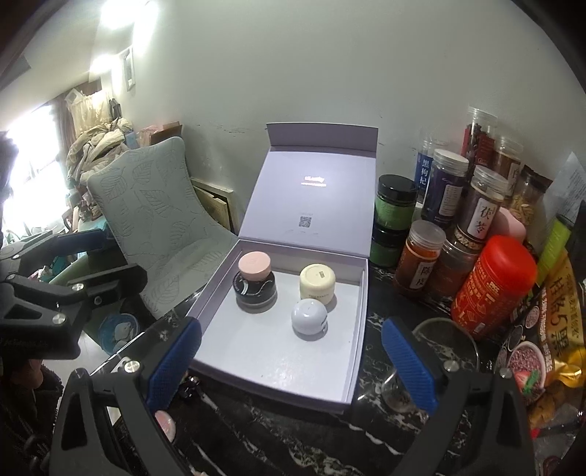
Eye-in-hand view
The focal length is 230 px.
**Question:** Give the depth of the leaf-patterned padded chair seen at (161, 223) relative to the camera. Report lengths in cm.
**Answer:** 77.2 cm

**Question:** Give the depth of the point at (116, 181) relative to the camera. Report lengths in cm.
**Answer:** 61.8 cm

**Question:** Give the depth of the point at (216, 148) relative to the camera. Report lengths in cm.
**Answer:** 81.8 cm

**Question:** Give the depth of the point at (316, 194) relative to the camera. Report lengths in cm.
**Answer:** 38.9 cm

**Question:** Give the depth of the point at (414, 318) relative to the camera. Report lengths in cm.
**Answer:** 31.6 cm

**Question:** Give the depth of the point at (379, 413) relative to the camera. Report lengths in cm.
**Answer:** 21.2 cm

